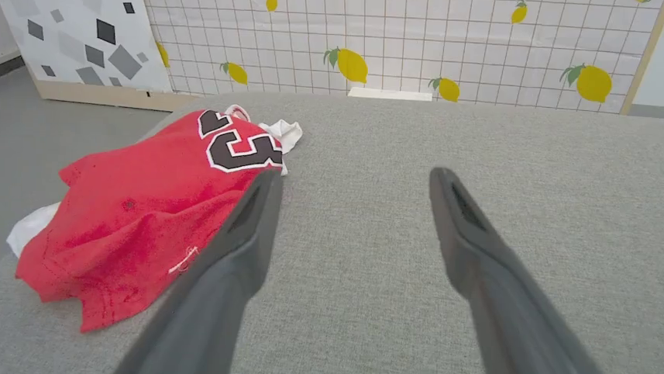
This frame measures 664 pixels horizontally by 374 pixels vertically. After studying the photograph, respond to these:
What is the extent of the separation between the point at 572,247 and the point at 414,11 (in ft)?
2.411

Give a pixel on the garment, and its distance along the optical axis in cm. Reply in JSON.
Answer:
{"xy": [149, 214], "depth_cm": 25.3}

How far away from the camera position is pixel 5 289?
0.928 feet

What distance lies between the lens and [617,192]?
0.305 metres

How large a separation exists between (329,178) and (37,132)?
124.5cm

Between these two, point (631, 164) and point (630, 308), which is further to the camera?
point (631, 164)

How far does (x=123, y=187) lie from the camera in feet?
0.969

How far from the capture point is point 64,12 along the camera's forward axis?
105.2 centimetres

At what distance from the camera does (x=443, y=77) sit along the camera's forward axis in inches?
36.54

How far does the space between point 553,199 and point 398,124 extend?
0.567ft

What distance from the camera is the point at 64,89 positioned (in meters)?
1.244

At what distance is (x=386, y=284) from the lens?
25.4cm

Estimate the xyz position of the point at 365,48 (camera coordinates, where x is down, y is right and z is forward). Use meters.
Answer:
(-0.350, 0.085, 0.924)

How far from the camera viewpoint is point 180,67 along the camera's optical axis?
3.557 feet

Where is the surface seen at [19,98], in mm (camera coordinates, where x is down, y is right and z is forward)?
(-320, -1136, 1345)

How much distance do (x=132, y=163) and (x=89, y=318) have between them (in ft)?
0.420

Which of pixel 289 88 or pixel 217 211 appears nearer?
pixel 217 211

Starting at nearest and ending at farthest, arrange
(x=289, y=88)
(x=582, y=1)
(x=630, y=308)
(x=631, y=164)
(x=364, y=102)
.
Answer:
(x=630, y=308) < (x=631, y=164) < (x=364, y=102) < (x=582, y=1) < (x=289, y=88)
